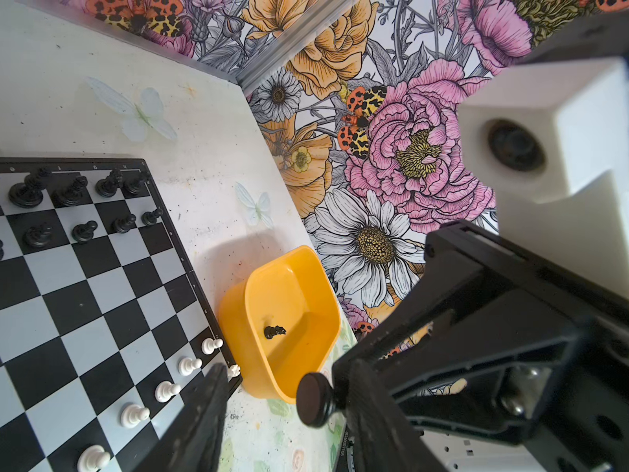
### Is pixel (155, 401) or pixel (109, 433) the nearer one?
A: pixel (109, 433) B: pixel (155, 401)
A: pixel (109, 433)

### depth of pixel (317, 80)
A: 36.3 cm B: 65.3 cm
B: 65.3 cm

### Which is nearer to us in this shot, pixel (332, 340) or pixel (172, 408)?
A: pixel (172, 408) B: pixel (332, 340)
A: pixel (172, 408)

